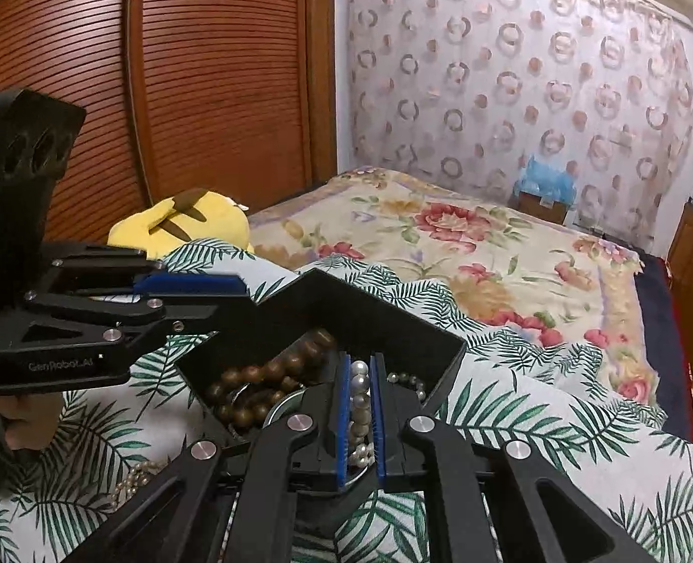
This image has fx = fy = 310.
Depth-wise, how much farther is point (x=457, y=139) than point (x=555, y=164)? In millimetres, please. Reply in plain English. With point (x=555, y=164) set to zero depth, point (x=457, y=139) sits at 285mm.
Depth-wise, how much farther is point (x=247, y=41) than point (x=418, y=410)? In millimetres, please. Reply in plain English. With point (x=418, y=410) set to zero depth, point (x=247, y=41) sits at 699mm.
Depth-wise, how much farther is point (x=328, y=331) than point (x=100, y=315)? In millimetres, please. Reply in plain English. With point (x=100, y=315) set to zero depth, point (x=328, y=331) sits at 168mm.
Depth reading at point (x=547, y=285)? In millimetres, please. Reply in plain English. Point (x=547, y=285) is at a depth of 744mm.
